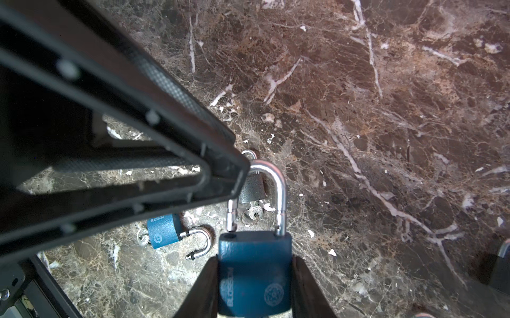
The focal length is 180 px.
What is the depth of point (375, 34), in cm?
21.9
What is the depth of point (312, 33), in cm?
23.1
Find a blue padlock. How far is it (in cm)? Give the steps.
Pixel: (254, 254)
Endpoints: (219, 238), (291, 238)
Size in pixels = 291 − 219 = 72 px
True size ≈ 3.5 cm
Distance = focal length × true size ÷ size in pixels = 180 × 3.5 ÷ 72 = 8.8 cm
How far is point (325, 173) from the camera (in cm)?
20.6
